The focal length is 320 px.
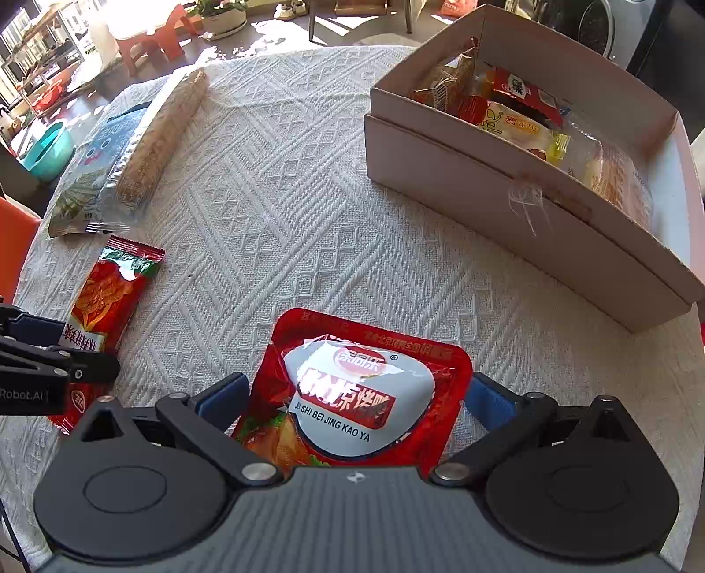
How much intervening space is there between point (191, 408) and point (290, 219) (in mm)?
126

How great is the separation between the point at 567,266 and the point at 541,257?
15 mm

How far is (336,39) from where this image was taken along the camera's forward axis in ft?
3.770

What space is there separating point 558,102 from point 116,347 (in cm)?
37.4

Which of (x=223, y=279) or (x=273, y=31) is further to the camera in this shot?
(x=273, y=31)

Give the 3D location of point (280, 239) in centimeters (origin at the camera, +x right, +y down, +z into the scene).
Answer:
(-4.2, -3.2, 17.7)

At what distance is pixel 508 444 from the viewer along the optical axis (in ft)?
0.206

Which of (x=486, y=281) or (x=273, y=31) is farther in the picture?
(x=273, y=31)

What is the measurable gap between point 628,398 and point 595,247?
0.303 feet

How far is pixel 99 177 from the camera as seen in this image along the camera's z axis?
0.622 ft

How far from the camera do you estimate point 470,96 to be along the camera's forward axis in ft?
0.601

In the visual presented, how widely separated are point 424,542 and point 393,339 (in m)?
0.084

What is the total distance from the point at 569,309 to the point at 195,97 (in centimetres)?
31.9

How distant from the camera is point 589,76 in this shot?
0.560 feet

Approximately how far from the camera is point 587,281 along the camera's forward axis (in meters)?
0.141

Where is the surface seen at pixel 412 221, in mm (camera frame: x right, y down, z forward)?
(31, -41, 175)

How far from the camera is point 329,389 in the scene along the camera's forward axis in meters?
0.111

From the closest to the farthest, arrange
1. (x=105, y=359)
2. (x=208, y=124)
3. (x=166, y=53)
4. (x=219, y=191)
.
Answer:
(x=105, y=359) → (x=219, y=191) → (x=208, y=124) → (x=166, y=53)

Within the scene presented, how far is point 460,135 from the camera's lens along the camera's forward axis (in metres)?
0.122

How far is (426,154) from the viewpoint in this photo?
143 millimetres

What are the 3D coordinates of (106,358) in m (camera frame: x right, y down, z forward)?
(-0.139, 0.034, 0.142)

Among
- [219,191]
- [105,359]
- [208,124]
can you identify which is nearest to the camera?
[105,359]

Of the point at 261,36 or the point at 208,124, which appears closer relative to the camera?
the point at 208,124
